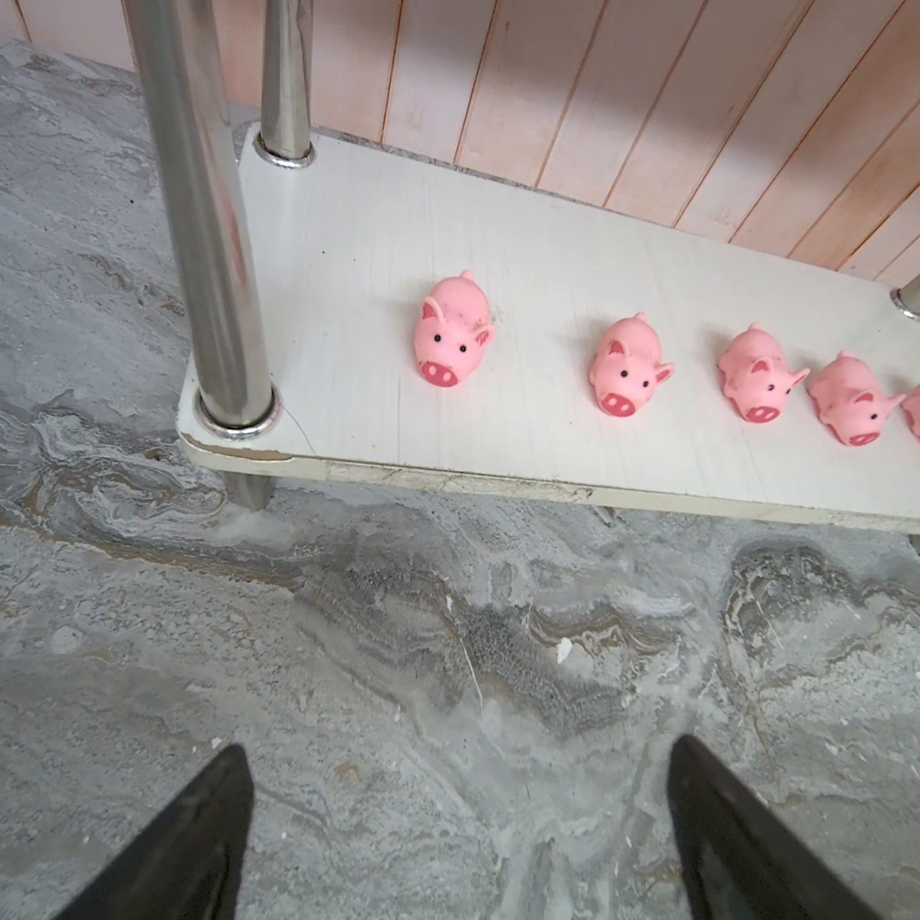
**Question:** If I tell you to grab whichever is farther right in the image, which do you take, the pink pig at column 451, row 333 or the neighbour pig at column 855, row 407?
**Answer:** The neighbour pig

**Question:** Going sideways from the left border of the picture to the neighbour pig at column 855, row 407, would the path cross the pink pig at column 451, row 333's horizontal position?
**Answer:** Yes

